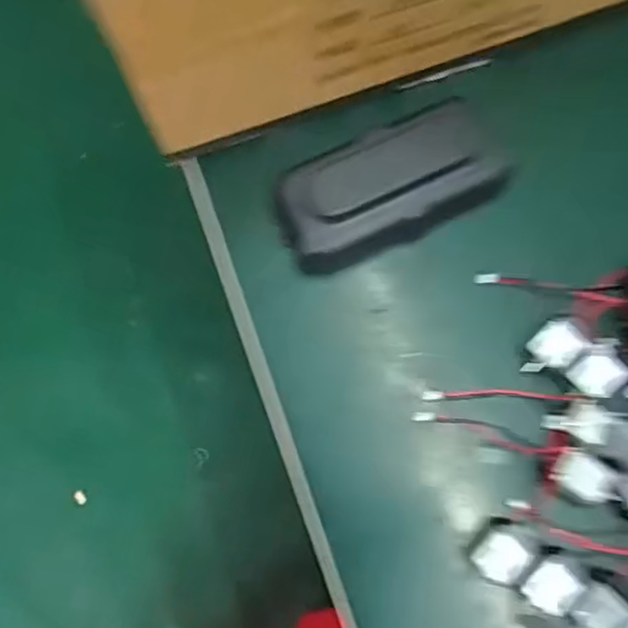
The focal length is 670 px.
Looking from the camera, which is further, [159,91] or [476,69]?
[476,69]

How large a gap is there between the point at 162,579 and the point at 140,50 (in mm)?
938

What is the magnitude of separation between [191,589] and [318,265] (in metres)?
0.84

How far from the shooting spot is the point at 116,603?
3.357 feet

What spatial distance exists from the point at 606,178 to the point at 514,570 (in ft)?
0.62

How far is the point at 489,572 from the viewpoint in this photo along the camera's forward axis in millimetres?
260

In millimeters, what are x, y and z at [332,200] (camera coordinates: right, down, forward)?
(8, -51, 298)

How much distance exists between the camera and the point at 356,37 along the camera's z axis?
272 millimetres

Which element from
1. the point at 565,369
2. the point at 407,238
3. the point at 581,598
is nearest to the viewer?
the point at 581,598

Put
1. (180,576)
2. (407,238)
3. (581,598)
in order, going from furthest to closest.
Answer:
(180,576), (407,238), (581,598)

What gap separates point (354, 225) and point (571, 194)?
0.367 ft

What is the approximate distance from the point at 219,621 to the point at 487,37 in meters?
0.90

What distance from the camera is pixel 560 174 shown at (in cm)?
32.6

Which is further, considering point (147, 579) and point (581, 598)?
point (147, 579)

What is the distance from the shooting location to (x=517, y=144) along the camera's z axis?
1.073 feet

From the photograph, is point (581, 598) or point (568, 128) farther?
point (568, 128)

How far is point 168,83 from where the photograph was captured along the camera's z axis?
264 millimetres

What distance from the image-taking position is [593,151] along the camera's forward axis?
1.071 feet

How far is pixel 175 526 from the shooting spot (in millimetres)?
1039

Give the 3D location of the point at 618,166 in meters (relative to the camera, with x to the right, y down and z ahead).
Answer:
(0.147, -0.071, 0.323)

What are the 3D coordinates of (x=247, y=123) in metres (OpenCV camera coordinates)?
(-0.031, -0.088, 0.311)

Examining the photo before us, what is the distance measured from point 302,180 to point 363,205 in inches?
1.19

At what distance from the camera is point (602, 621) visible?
25.0 centimetres
